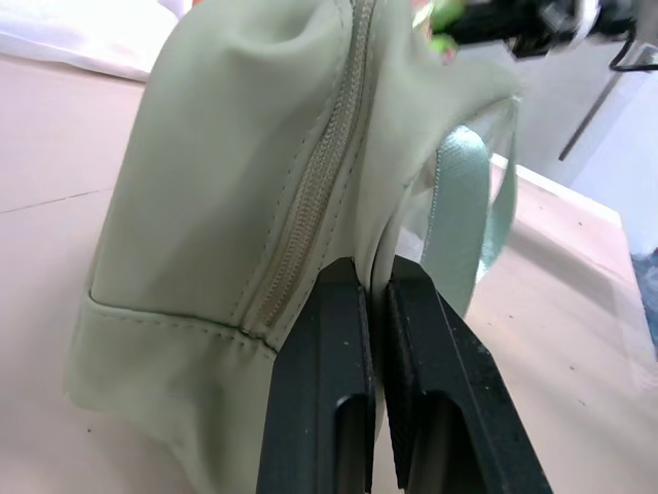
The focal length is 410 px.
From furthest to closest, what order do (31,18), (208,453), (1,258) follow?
(31,18) > (1,258) > (208,453)

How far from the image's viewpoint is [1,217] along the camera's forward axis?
0.21 metres

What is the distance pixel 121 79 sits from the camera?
16.37 inches

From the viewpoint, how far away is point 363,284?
81 millimetres

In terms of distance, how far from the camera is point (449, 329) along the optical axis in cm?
6.6

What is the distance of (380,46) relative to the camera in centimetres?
9.0

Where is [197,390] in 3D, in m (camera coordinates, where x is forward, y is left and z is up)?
(0.113, 0.037, -0.040)

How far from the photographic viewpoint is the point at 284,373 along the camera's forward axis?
0.06 metres

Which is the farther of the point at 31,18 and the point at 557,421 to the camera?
the point at 31,18

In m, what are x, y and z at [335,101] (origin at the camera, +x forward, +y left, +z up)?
(0.094, -0.001, 0.034)

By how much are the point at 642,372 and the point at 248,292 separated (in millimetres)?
330

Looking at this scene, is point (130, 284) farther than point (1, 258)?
No

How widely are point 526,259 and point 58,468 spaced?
1.294ft

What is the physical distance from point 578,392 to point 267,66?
0.876 feet

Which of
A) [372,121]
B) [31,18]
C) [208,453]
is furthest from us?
[31,18]

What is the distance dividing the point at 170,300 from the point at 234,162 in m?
0.04

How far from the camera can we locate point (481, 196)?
0.11 meters

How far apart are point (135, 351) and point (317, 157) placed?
0.07 meters

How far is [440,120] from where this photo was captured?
0.09 meters

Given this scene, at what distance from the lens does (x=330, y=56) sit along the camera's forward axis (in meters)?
0.09

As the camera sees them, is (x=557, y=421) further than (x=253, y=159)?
Yes

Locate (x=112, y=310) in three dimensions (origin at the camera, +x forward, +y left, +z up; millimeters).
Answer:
(109, 59, -17)

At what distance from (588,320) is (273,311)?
1.085 ft
